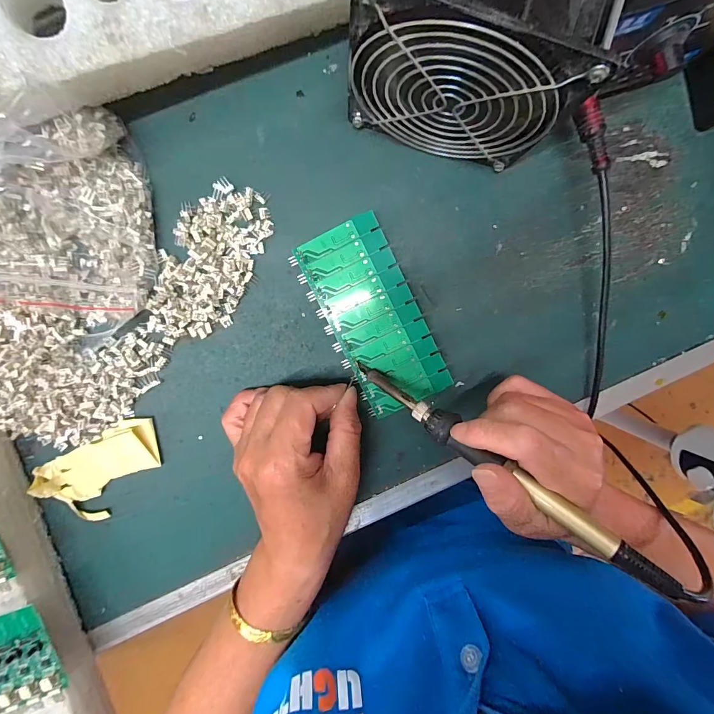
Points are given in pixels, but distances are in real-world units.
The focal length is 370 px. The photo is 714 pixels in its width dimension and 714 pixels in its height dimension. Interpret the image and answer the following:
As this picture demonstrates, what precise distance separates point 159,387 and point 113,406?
0.033 m

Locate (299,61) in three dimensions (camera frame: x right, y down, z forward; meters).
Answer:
(-0.039, -0.204, 0.254)

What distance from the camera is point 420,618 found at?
0.773 feet

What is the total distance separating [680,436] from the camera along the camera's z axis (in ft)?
2.005

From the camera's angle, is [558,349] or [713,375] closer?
[558,349]

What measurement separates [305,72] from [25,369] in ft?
0.909

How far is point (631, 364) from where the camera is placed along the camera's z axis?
0.936 ft

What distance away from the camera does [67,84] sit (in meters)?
0.197

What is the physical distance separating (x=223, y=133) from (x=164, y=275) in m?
0.107

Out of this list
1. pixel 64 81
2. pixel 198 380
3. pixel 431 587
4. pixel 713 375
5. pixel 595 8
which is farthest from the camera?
pixel 713 375

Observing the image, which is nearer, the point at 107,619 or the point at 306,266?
the point at 306,266

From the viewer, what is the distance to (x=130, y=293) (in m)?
0.263

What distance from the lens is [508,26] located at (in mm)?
146

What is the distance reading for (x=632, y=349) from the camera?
28.6 cm

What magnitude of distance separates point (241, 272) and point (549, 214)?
0.233 m

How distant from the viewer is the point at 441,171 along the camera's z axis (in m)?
0.265

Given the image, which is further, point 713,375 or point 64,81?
point 713,375

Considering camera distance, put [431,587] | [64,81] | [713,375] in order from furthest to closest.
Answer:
[713,375] → [431,587] → [64,81]

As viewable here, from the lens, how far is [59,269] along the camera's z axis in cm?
25.3

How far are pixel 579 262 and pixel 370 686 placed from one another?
0.313 m

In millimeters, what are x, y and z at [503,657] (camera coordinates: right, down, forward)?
(82, 166, 205)

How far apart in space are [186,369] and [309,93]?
0.214 meters

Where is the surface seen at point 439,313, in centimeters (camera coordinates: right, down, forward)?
(6.4, -3.4, 28.0)
